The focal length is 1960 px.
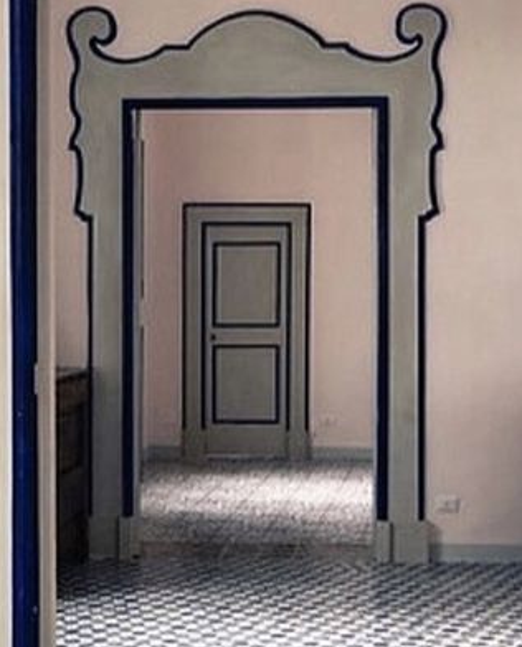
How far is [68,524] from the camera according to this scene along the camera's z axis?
9.39 m

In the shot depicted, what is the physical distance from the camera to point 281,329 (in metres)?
14.8

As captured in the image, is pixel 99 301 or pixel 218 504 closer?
pixel 99 301

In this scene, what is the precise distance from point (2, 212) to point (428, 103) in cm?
512

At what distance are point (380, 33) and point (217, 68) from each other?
799mm

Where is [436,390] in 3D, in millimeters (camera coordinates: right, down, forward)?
(853, 324, 9487)

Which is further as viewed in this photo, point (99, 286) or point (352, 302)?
point (352, 302)

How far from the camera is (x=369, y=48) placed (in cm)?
928

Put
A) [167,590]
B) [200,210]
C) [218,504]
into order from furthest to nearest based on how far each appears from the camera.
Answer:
1. [200,210]
2. [218,504]
3. [167,590]

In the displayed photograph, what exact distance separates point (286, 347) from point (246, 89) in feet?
18.9

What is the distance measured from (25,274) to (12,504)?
523 millimetres

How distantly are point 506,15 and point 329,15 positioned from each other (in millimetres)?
846

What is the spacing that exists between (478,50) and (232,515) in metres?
3.46

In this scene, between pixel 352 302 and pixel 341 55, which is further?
pixel 352 302

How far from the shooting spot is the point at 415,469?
31.1 ft

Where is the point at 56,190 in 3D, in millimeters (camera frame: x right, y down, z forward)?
(-1015, -662, 9748)

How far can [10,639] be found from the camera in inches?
177

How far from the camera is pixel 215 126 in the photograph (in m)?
14.8

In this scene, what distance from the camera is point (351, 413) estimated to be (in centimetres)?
1488

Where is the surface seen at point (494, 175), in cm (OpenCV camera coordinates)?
(112, -71, 938)

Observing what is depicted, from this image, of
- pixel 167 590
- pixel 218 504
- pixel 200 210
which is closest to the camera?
pixel 167 590

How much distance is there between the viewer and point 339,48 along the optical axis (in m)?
9.26

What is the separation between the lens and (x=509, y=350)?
948cm
